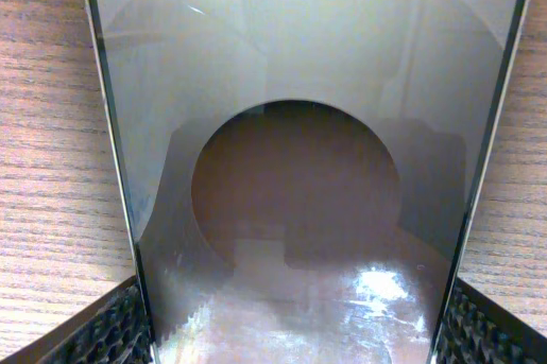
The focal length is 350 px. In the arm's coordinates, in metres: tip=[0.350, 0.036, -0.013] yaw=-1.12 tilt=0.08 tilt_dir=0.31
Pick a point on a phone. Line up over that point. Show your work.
Phone: at (303, 94)
Where the gripper would land: (300, 295)
Offset right in the image ≈ 0.001 m
Offset up in the image ≈ 0.055 m
Image right, in the arm's axes = (cos(yaw), sin(yaw)) = (cos(-1.12), sin(-1.12)) = (0.436, -0.900)
Image up, in the arm's axes = (-sin(yaw), cos(yaw)) = (0.900, 0.436)
Move = offset right × image right + offset up × image up = 0.001 × (0.436, -0.900) + 0.055 × (0.900, 0.436) = (0.050, 0.023) m
New position = tip + move = (0.350, 0.036) + (0.050, 0.023) = (0.400, 0.059) m
Length of the move = √(0.050² + 0.023²) = 0.055 m
Lined up to begin with (within 0.02 m)? 0.055 ≥ 0.02, so no
